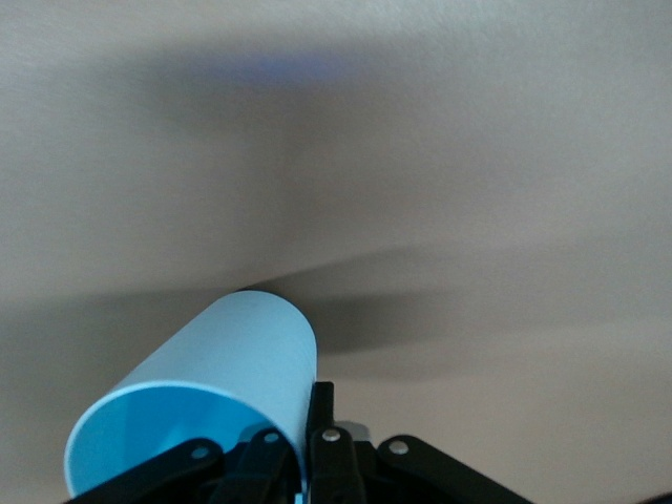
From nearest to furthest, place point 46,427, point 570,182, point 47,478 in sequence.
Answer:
1. point 570,182
2. point 46,427
3. point 47,478

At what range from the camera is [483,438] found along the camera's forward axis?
0.230 m

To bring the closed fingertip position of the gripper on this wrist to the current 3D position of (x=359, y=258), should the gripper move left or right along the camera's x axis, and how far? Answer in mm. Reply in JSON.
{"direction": "right", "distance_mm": 20}

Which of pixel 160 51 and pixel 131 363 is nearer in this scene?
pixel 160 51

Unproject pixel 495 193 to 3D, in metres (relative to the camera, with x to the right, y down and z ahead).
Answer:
(0.063, -0.024, 0.162)

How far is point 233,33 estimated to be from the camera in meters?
0.139

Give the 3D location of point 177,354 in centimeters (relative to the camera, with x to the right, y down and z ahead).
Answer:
(-5.1, 3.2, 12.8)

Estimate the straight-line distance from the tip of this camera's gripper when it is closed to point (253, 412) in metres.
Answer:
0.040

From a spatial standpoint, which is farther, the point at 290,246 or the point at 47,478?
the point at 47,478

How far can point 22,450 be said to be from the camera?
0.251m

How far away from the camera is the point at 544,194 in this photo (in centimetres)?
16.2

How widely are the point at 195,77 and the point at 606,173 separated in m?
0.159

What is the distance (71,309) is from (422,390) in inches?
7.16

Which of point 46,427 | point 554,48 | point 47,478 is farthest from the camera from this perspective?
point 47,478

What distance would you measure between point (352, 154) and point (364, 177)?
1.1 cm

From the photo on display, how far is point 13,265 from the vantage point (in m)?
0.187

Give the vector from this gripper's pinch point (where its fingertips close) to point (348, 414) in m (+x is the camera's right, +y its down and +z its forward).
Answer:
(0.016, 0.029, 0.061)

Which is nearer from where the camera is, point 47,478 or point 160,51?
point 160,51

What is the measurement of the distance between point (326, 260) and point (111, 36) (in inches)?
4.53

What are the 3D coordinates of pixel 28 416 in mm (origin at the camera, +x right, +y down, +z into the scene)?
(-181, 95, 236)

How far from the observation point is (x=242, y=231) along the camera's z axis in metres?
0.174

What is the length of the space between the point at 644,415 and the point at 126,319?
0.275 m

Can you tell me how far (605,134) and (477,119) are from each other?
48 millimetres

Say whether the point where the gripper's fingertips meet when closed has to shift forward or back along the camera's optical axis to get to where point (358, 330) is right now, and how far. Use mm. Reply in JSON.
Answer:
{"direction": "forward", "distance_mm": 34}

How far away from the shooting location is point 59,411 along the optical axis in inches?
9.16

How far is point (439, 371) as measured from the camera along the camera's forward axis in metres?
0.208

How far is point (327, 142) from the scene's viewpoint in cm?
15.5
